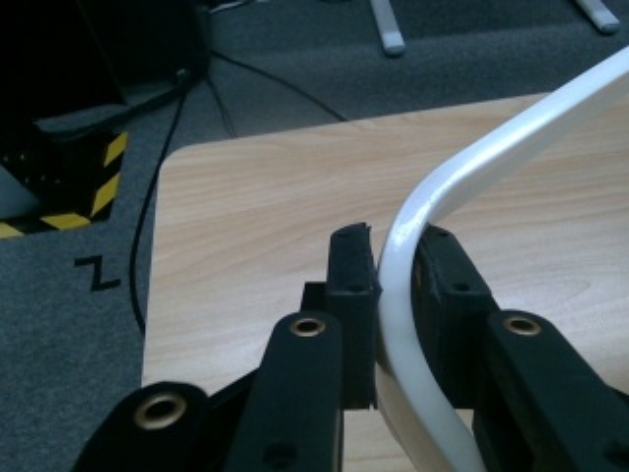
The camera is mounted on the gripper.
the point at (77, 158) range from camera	122 cm
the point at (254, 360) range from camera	25 cm
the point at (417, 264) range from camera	9 cm
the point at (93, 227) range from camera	111 cm
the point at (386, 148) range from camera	33 cm
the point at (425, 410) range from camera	8 cm
